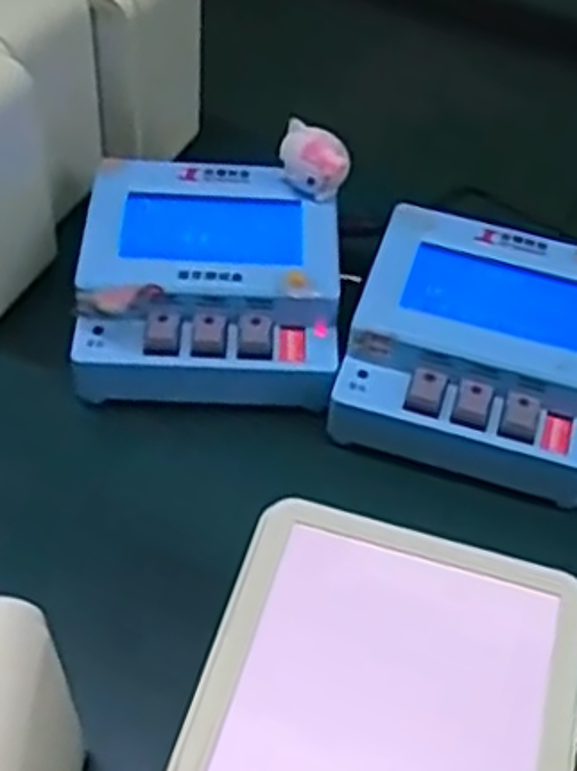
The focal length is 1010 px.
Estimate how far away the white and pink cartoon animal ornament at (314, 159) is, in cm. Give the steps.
Edges: (279, 148), (347, 176)
Physical size ≈ 3.0 cm
Size in pixels = sqrt((347 - 279)^2 + (176 - 148)^2) = 74 px
Distance = focal length * physical size / size in pixels = 1010 * 3.0 / 74 = 40.9 cm
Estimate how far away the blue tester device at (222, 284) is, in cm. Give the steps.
Edges: (74, 287), (341, 289)
Physical size ≈ 10.9 cm
Size in pixels = sqrt((341 - 74)^2 + (289 - 287)^2) = 267 px
Distance = focal length * physical size / size in pixels = 1010 * 10.9 / 267 = 41.2 cm
